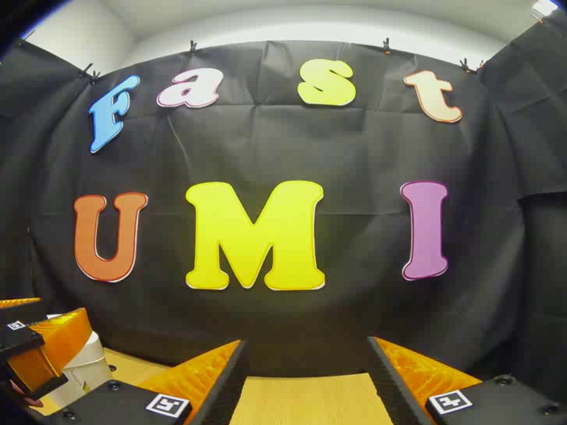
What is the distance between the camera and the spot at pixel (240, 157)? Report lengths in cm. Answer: 66.3 cm.
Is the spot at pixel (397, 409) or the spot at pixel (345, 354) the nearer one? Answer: The spot at pixel (397, 409).
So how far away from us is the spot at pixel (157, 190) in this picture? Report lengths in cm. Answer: 64.9 cm.
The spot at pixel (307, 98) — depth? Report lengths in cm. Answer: 74.7 cm.
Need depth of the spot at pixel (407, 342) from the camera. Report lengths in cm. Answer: 57.2 cm.
